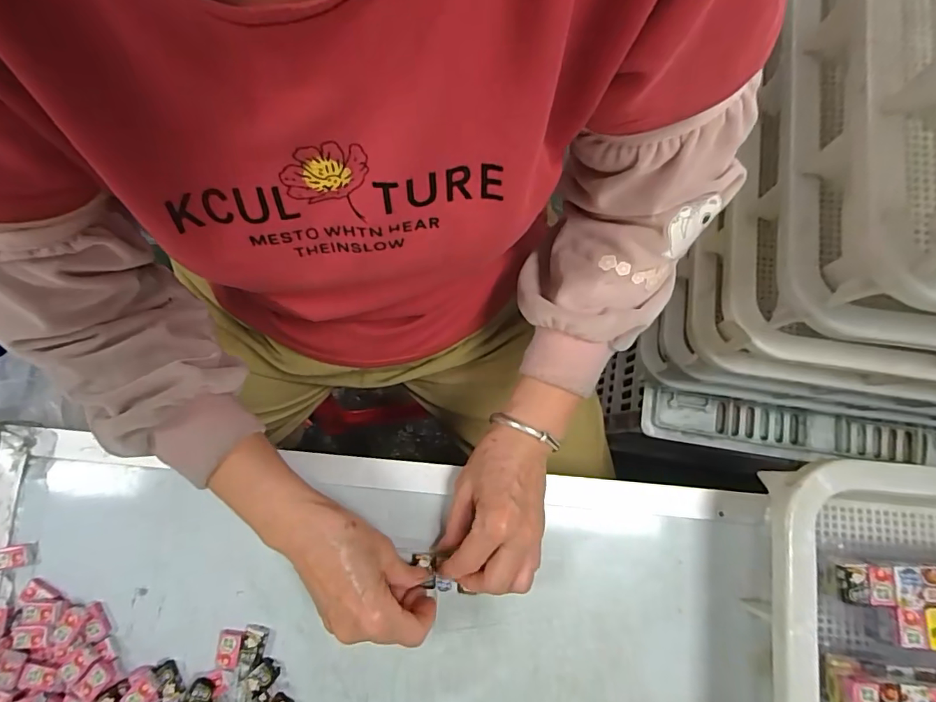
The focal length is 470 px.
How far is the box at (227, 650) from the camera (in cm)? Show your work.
Endpoints: (233, 629), (224, 670)
Real size ≈ 3.3 cm
Size in pixels = √((233 - 224)² + (670 - 629)²) = 42 px
Distance = focal length · real size / size in pixels = 470 · 3.3 / 42 = 36.9 cm
